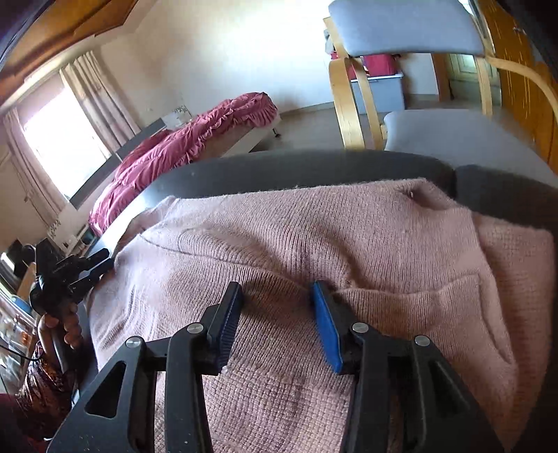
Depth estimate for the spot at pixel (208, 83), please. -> The spot at pixel (208, 83) sits about 93.4 inches away.
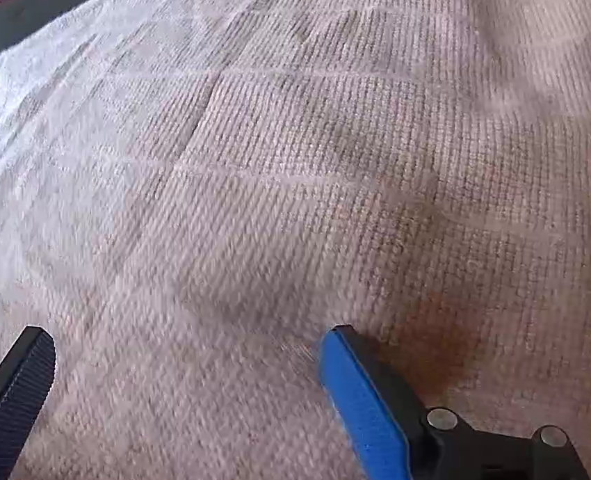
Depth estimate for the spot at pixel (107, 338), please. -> The spot at pixel (107, 338) sits about 5.6 inches away.
